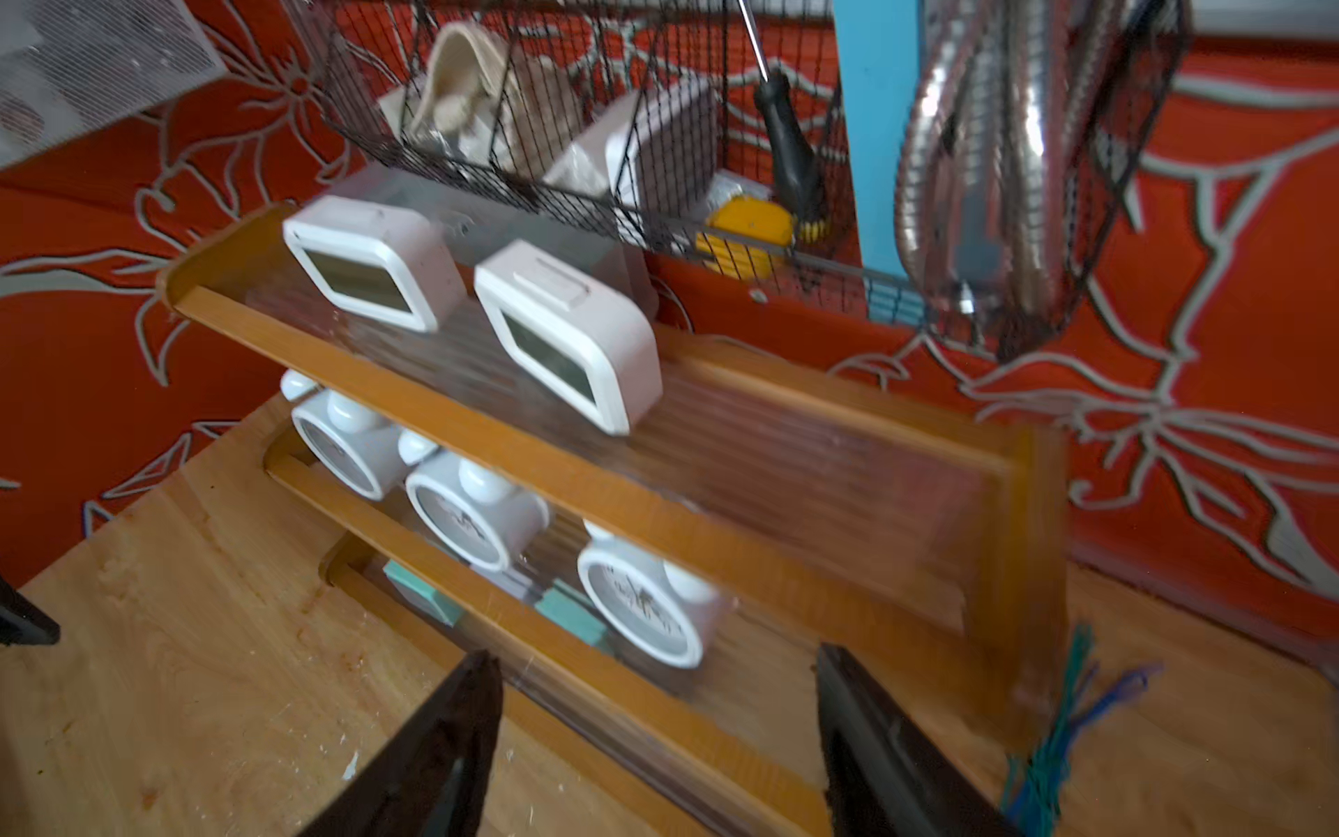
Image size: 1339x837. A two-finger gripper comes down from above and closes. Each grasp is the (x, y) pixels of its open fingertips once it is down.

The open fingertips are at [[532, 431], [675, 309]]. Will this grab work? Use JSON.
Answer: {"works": true}

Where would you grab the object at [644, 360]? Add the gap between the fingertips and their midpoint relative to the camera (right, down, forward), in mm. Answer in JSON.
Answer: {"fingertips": [[482, 371], [651, 309]], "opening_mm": 79, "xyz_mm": [-39, -28, 209]}

